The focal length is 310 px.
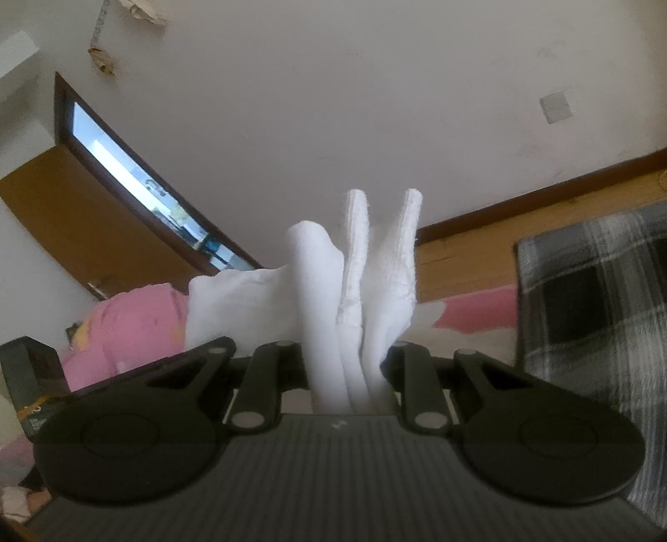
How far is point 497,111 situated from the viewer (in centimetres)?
80.3

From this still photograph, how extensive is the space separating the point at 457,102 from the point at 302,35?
1.752 feet

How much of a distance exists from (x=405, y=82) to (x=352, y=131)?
0.28m

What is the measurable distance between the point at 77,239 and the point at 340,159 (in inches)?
73.04

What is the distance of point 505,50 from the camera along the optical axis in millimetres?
636

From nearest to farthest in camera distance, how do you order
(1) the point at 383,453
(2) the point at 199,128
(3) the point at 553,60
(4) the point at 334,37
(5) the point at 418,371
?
1. (1) the point at 383,453
2. (5) the point at 418,371
3. (3) the point at 553,60
4. (4) the point at 334,37
5. (2) the point at 199,128

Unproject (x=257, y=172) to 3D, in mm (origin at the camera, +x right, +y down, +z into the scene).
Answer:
(-373, -409, 1342)

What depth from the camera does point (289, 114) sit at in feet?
3.46

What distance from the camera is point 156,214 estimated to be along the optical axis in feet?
6.66

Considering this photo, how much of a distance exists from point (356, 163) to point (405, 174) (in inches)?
7.56

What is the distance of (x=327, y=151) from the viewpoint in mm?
1147

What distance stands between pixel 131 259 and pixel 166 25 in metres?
1.62

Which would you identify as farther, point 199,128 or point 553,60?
point 199,128

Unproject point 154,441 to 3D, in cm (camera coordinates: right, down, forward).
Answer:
(-3.6, 3.5, 4.6)

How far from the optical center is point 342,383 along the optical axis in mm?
89

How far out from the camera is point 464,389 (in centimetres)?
7.4

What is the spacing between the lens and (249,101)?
1.05 meters

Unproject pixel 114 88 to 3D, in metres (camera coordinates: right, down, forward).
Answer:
(-1.151, -0.889, 1.094)

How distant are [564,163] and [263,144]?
1.17 metres

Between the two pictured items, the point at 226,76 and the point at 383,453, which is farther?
the point at 226,76

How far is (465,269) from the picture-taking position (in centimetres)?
117.3

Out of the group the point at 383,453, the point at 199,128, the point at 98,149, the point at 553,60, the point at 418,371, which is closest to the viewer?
the point at 383,453

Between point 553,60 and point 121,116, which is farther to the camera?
point 121,116
